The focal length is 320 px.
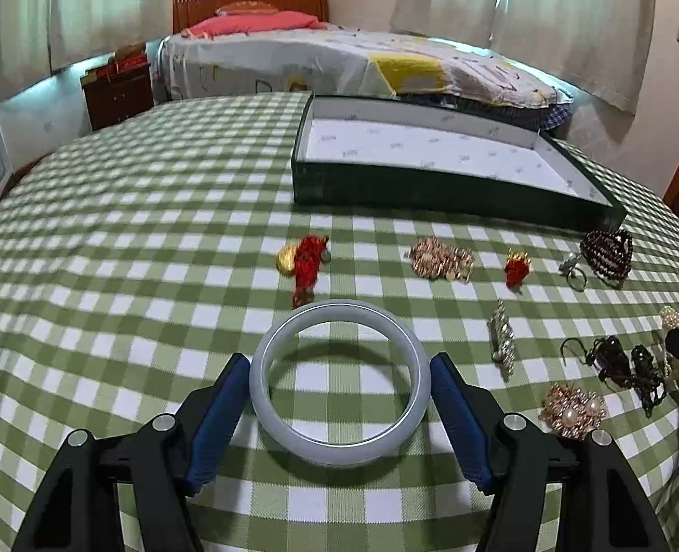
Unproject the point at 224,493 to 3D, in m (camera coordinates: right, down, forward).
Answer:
(-0.044, 0.081, 0.094)

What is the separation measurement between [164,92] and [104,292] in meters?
2.321

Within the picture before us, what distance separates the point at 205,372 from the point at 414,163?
0.836 ft

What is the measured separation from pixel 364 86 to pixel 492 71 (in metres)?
0.764

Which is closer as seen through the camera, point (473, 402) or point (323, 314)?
point (473, 402)

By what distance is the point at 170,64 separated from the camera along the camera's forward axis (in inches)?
54.31

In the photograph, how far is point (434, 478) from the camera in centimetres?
10.4

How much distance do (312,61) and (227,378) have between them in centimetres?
72.0

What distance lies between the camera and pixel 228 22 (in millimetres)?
1454

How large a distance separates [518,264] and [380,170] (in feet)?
0.360

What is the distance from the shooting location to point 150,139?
32.9 centimetres

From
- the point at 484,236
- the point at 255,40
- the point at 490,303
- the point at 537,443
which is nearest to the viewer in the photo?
the point at 537,443

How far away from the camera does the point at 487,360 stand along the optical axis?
14.5 cm

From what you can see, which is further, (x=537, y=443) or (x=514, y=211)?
(x=514, y=211)

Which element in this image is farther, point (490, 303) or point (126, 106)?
point (126, 106)

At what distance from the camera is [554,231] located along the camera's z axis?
235 millimetres

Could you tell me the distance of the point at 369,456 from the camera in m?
0.098

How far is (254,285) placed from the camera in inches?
6.73

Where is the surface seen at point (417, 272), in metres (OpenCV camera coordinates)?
(0.046, -0.002, 0.186)

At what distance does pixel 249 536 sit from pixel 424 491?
0.225 feet

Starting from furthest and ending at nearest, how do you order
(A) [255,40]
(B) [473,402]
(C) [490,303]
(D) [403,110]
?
(A) [255,40]
(D) [403,110]
(C) [490,303]
(B) [473,402]

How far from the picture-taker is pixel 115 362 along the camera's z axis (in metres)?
0.127

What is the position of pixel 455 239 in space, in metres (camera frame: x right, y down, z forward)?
(0.080, -0.025, 0.212)
